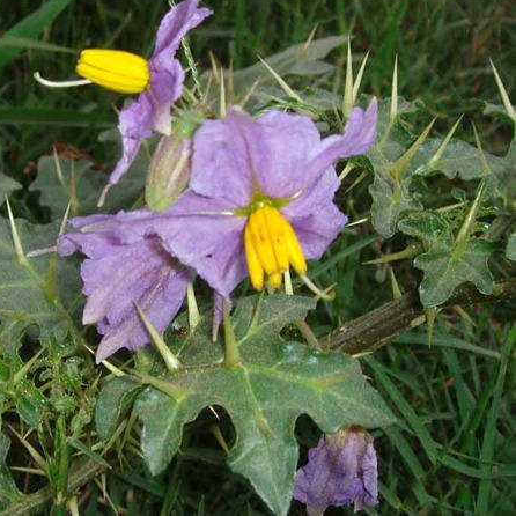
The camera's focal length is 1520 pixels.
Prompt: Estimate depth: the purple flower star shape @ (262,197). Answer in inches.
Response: 6.5 inches

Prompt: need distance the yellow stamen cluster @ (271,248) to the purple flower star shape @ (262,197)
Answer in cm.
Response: 0.7 centimetres

